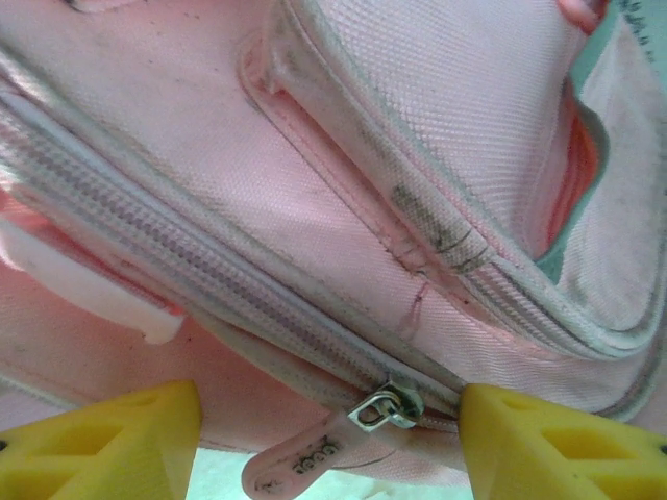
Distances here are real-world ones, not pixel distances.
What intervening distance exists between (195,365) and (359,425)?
0.131ft

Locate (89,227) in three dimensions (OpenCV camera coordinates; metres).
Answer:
(-0.041, -0.005, 0.071)

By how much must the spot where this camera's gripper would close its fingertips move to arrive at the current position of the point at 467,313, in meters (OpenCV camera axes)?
(0.036, -0.019, 0.013)

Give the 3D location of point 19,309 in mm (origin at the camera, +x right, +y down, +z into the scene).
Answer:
(-65, 12, 86)

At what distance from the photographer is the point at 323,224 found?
0.299 feet

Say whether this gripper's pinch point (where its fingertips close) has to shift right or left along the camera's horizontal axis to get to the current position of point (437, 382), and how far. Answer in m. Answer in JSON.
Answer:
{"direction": "right", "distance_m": 0.026}

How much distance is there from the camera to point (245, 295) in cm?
8.0

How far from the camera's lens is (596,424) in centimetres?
7.1

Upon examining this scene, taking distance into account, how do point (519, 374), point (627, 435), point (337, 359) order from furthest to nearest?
point (519, 374) → point (337, 359) → point (627, 435)

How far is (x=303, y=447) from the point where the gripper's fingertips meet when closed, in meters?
0.011

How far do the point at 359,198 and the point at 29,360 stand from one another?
0.080 m

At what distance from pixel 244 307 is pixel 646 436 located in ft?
0.239

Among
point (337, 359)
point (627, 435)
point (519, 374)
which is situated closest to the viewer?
point (627, 435)

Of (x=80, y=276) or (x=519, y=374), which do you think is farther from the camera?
(x=519, y=374)

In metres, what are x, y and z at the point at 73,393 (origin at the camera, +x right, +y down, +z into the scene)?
(-0.056, 0.031, 0.089)

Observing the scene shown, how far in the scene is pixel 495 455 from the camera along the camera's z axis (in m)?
0.076

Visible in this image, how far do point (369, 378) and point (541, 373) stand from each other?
5.7 centimetres

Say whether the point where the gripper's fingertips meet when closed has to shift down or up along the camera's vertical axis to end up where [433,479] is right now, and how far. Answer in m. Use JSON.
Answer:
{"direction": "down", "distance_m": 0.029}

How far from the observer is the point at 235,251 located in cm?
7.9

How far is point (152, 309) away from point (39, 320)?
0.030 metres

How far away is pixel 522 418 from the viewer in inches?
2.87

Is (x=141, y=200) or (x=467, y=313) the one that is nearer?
(x=141, y=200)

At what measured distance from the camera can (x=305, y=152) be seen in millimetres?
93

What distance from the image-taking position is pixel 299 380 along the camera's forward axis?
90 millimetres

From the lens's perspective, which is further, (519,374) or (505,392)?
(519,374)

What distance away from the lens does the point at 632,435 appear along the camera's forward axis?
0.220ft

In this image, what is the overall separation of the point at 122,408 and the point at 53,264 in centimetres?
3.0
